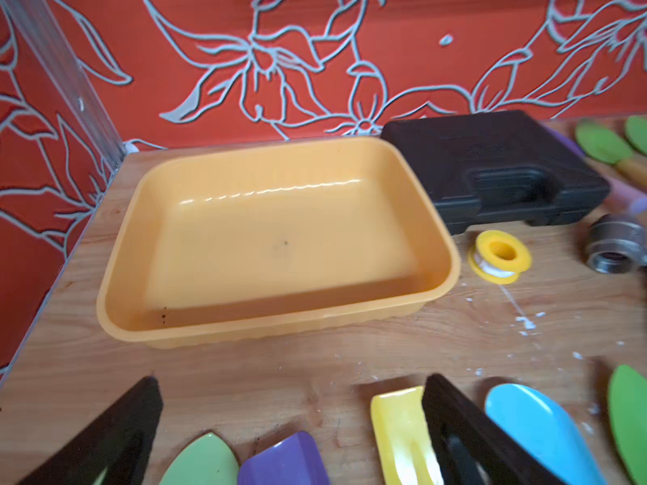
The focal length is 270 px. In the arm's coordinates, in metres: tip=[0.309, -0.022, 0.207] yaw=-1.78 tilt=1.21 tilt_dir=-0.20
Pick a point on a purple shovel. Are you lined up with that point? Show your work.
Purple shovel: at (288, 463)
Going straight down, the gripper lands at: (300, 453)
Error right in the picture ≈ -0.010 m
Error up in the picture ≈ -0.006 m
Picture right, in the arm's axes = (cos(yaw), sin(yaw)) = (cos(-1.78), sin(-1.78)) = (-0.208, -0.978)
Picture up, in the arm's axes = (-sin(yaw), cos(yaw)) = (0.978, -0.208)
Move = error right × picture right + error up × picture up = -0.010 × (-0.208, -0.978) + (-0.006) × (0.978, -0.208) = (-0.004, 0.011) m
Target = tip + move = (0.309, -0.022) + (-0.004, 0.011) = (0.305, -0.011) m
Length of the move = √((-0.004)² + 0.011²) = 0.012 m
Lined up (within 0.02 m)? 0.012 < 0.02, so yes
